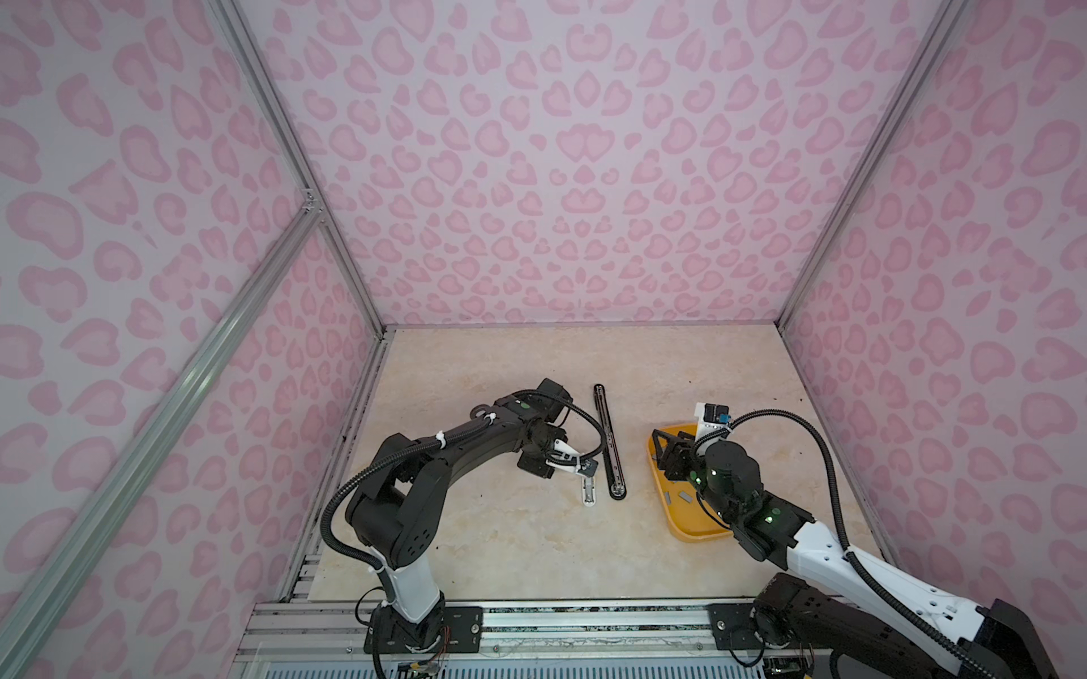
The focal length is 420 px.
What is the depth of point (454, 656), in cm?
72.8
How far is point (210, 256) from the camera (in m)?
0.694
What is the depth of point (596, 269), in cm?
113.1
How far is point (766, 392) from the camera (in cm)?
108.6
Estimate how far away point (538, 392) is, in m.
0.750
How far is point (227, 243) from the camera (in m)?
0.728
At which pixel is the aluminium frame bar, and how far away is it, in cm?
(306, 213), 91.1 cm
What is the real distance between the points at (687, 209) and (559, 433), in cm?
61.1
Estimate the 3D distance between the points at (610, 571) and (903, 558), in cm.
60.7
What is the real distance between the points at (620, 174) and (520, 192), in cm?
22.9
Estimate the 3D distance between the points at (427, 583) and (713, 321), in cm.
102.3
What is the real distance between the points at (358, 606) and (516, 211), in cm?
86.2
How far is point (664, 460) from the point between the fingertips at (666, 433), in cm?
9.2
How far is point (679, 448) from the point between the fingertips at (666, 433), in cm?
11.0
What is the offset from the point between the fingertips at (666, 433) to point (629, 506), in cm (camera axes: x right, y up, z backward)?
-5.6, -17.1, -8.9
